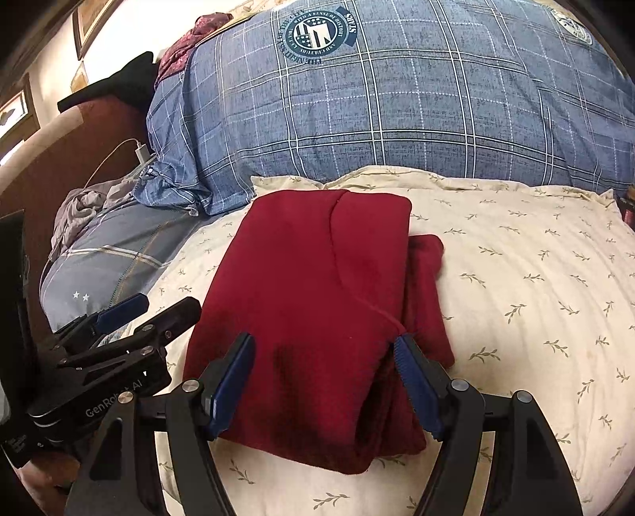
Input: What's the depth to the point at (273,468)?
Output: 13.7 cm
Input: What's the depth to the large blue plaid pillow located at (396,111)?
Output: 32.0 cm
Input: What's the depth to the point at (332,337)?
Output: 13.9 cm
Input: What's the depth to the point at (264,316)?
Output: 16.9 cm
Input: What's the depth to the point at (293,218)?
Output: 22.7 cm
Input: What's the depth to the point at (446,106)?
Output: 28.5 cm
